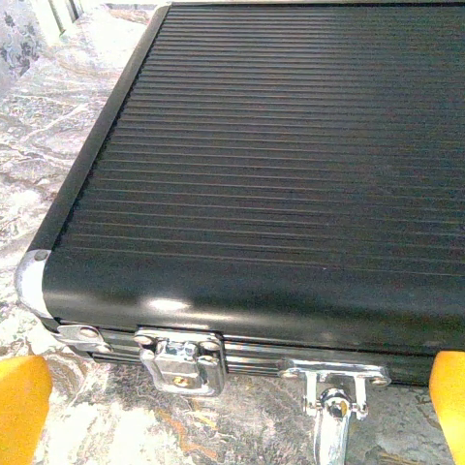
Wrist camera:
I need the approach-axis distance from the fingertips to the metal latch near (180, 361).
=> 1.8 centimeters.
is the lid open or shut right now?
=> Shut
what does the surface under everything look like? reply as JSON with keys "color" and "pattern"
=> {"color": "grey", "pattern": "marbled"}
need to line the fingers up with the metal latch near (180, 361), which way, left or right?
=> Left.
Which is the shorter reach from the fingertips, the black case near (305, 175) or the point near (333, 402)?
=> The point near (333, 402).
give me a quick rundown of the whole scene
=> A black hard case with a ribbed top fills most of the view, with silver metal hardware along its front edge and a silver corner guard. It sits on a grey, marble-patterned surface. Orange-yellow gripper fingertips show at the lower left and right edges.
